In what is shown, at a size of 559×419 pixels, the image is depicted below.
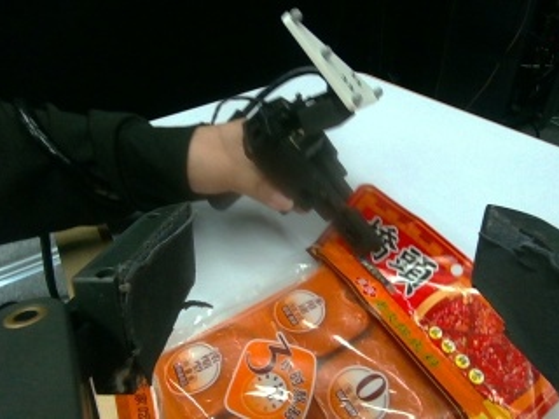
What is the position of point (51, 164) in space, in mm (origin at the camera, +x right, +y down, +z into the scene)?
(-181, -36, 309)

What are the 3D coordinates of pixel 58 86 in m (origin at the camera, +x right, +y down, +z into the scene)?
(-0.578, -0.323, 1.015)

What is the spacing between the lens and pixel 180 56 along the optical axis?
3.872ft

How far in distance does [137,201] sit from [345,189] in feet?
0.586

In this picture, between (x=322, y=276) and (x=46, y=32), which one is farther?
(x=46, y=32)

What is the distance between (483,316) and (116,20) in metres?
1.131

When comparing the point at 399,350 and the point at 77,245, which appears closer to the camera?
the point at 399,350

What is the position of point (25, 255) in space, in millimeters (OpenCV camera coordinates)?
(-861, 157, 1321)

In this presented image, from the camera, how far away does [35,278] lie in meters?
1.231

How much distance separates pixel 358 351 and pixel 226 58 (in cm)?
121.3

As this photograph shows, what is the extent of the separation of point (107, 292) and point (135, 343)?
0.037 ft

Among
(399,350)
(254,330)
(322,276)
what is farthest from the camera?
(322,276)

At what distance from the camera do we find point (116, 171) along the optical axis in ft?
1.036

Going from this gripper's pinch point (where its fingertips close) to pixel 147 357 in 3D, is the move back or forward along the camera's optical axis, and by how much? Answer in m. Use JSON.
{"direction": "back", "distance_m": 0.039}

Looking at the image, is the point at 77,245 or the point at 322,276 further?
the point at 77,245

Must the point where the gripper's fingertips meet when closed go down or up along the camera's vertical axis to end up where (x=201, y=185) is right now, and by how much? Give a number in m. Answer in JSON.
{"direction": "up", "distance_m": 0.026}

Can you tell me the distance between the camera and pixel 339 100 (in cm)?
25.9

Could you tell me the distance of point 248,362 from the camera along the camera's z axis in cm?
26.1

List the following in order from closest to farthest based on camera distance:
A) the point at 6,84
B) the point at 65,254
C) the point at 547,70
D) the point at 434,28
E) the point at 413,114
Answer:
the point at 65,254 → the point at 413,114 → the point at 6,84 → the point at 434,28 → the point at 547,70

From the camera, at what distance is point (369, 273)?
0.969ft

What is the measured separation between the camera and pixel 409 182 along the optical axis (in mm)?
421

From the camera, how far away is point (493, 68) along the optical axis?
4.682 ft

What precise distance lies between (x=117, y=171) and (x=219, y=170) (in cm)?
8.3

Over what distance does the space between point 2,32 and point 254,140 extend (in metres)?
0.964

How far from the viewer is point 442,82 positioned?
1.512m

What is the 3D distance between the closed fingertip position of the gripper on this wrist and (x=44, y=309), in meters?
0.072

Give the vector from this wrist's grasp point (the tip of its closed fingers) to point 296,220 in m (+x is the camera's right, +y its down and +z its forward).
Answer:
(0.003, 0.005, 0.273)
